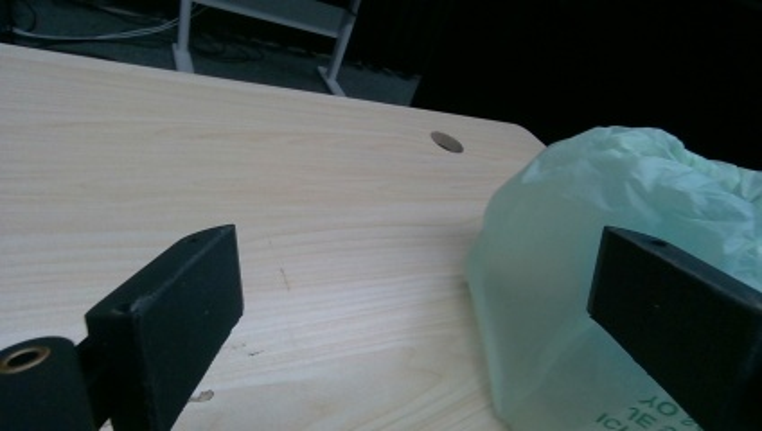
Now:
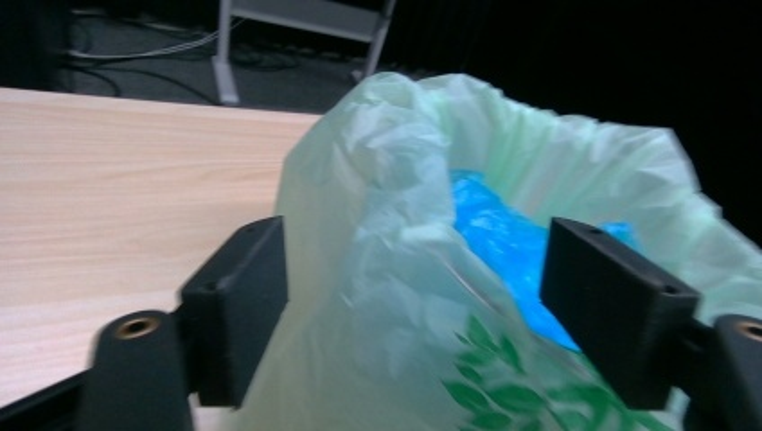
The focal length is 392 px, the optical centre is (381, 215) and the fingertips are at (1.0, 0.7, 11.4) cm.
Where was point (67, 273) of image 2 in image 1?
[6, 210]
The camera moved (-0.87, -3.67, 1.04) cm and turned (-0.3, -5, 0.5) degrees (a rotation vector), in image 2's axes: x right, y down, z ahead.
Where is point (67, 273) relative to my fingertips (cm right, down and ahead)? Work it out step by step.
Match in image 1: (6, 210)
Lens distortion: small
Without the rotation = (6, 210) rotated by (0.3, 5, -0.5) degrees = (67, 211)
Shift in y = 211 - 273 = -62 px
Pixels from centre = 211 - 215 = -4 px
Depth = (focal length · move down - pixels from centre · move ahead) / shift = (392 · (-3.67) - (-4) · 1.04) / (-62) = (-1438.64 - (-4.16)) / (-62) = -1434.48 / (-62) = 23.1 cm
Right of the camera ≈ -18.7 cm
Down from the camera ≈ 3.5 cm
Offset = (right, down, depth) - fingertips = (-18.7, 3.5, 23.1) - (1.0, 0.7, 11.4) = (-19.7, 2.8, 11.7) cm
Would closing now pinch that exact spot? no
